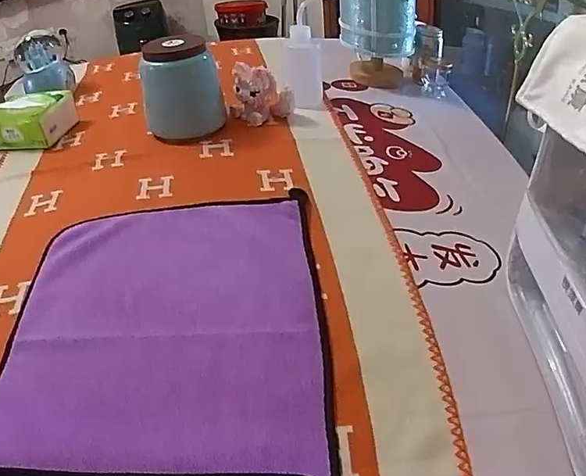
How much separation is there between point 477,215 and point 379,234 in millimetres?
144

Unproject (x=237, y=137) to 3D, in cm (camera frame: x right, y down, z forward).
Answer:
(-7.3, -14.6, 67.7)

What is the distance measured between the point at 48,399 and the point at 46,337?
72 millimetres

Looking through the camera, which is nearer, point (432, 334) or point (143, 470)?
point (143, 470)

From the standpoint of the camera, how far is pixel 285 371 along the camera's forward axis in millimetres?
371

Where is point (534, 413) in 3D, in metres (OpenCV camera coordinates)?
(0.217, 0.130, 0.356)

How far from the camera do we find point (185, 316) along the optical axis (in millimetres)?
411

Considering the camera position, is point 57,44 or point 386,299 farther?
point 57,44

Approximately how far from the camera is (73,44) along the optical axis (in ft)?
6.855

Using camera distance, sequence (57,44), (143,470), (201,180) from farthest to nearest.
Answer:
(57,44), (201,180), (143,470)

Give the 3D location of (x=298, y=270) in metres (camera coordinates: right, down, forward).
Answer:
(0.005, 0.030, 0.459)

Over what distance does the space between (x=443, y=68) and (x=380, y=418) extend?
0.676 meters

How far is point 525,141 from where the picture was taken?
0.749 m

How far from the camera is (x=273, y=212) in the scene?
526mm

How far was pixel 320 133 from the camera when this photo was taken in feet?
2.249

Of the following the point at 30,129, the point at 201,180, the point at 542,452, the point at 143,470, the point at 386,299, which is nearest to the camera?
the point at 143,470

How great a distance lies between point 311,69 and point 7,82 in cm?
210.8

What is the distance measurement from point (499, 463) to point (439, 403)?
0.071 meters

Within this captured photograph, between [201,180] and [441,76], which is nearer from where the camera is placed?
[201,180]

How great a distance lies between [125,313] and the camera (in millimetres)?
412

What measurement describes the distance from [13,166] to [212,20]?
5.610 ft

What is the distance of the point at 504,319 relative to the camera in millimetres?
434

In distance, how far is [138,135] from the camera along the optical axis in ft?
2.271
